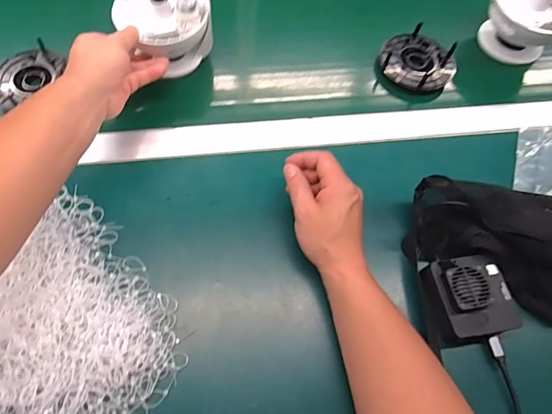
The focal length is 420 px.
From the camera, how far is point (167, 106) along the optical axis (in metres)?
0.595

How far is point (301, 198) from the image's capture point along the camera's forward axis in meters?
0.433

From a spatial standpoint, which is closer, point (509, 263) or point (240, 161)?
point (509, 263)

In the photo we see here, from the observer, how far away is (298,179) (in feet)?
1.460

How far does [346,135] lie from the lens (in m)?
0.540

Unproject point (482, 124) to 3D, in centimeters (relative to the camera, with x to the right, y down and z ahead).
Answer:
(26.7, -10.9, 55.7)

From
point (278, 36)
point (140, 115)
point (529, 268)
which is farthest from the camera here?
point (278, 36)

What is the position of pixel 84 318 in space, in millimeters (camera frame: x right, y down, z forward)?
(-183, 106, 401)

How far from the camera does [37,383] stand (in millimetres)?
380

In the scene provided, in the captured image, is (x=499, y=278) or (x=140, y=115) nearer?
(x=499, y=278)

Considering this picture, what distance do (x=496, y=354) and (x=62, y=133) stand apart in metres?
0.465

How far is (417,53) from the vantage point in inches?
22.99

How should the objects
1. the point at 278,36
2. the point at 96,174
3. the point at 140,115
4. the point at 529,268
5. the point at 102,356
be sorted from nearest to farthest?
1. the point at 102,356
2. the point at 529,268
3. the point at 96,174
4. the point at 140,115
5. the point at 278,36

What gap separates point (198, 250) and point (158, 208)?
2.69 inches

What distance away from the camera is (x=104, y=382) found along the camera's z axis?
39.0cm

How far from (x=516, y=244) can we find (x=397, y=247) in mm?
114

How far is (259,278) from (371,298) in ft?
0.393

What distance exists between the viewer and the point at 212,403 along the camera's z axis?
1.332 ft

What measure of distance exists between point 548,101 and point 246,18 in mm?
593

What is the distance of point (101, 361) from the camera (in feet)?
1.294

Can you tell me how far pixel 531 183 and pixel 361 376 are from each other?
0.319 metres

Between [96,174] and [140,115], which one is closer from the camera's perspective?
[96,174]

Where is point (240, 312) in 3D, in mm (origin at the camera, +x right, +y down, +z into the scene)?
(-37, 108, 442)
